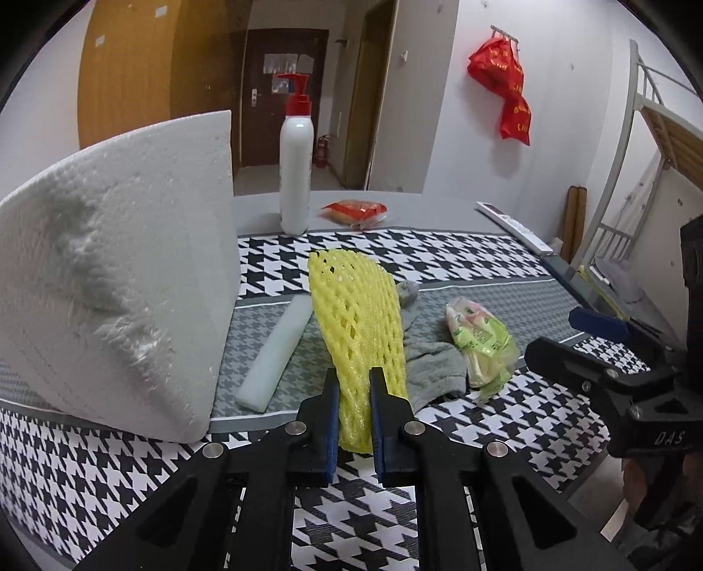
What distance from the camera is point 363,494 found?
125 mm

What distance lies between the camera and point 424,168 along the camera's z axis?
1241mm

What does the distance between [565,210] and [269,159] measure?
3.502 m

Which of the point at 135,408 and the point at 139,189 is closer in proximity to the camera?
the point at 139,189

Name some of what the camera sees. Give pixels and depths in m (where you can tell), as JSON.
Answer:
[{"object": "yellow foam net sleeve", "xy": [356, 316]}, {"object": "white foam bar", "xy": [277, 347], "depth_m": 0.184}, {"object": "big white foam block", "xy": [110, 272]}]

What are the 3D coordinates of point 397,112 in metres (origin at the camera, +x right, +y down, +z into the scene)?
(0.277, -1.228, 1.382)

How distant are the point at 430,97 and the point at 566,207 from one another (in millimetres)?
1466

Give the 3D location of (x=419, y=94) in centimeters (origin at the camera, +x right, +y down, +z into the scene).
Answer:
(36.1, -116.3, 112.1)

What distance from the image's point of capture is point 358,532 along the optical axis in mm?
107

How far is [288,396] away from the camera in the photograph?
168 mm

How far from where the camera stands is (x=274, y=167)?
315.7 cm

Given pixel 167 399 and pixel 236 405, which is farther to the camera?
pixel 236 405

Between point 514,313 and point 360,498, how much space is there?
0.240 m

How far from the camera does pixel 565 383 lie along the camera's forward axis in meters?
0.091

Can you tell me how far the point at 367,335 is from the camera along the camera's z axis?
0.432 feet

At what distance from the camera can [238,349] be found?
19.0 cm

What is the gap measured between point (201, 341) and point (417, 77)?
167.4 cm

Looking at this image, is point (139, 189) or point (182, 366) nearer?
point (139, 189)
